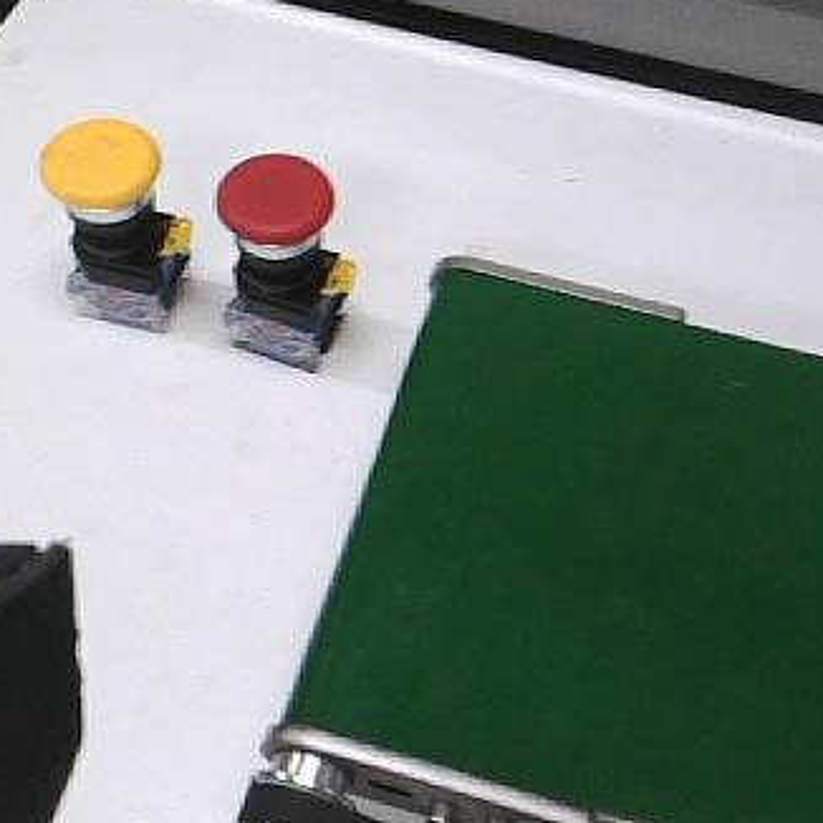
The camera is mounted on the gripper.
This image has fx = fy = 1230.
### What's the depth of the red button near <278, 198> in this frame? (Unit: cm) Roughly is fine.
40 centimetres

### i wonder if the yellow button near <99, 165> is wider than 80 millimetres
no

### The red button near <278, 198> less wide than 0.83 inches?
no

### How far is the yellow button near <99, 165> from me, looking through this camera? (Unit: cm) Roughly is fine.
40 centimetres

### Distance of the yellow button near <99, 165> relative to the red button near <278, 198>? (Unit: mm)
60 millimetres

